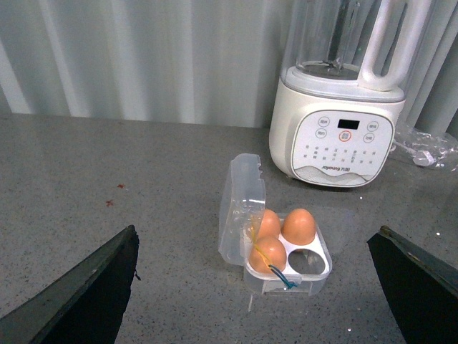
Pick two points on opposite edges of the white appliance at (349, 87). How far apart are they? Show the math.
Physical size ≈ 19.3 cm
Opposite edges: (281, 74), (404, 98)
Apparent size = sqrt((404 - 281)^2 + (98 - 74)^2) = 125 px
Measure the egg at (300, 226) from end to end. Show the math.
Physical size ≈ 3.8 cm
Opposite edges: (284, 221), (315, 232)
Apparent size = sqrt((315 - 284)^2 + (232 - 221)^2) = 33 px
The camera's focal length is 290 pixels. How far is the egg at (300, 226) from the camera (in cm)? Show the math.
Depth = focal length * physical size / apparent size = 290 * 3.8 / 33 = 33.4 cm
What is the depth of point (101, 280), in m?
0.07
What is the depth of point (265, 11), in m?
0.58
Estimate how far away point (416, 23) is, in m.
0.38
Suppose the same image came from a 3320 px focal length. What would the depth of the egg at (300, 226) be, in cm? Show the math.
Depth = focal length * physical size / apparent size = 3320 * 3.8 / 33 = 382.3 cm
